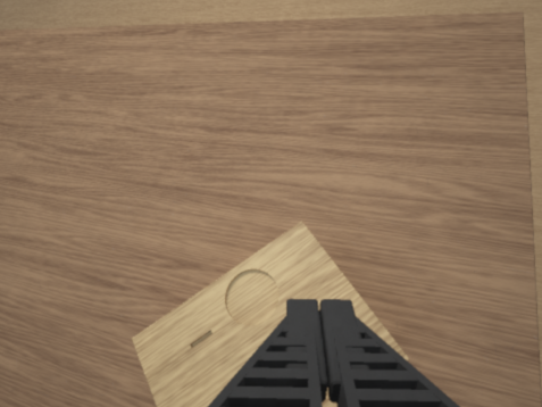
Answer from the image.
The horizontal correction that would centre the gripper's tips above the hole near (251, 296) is 0.080 m.
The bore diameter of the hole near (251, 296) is 0.052 m.
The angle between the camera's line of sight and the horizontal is 60°.
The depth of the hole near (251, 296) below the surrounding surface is 0.005 m.
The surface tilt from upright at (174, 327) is 90°.
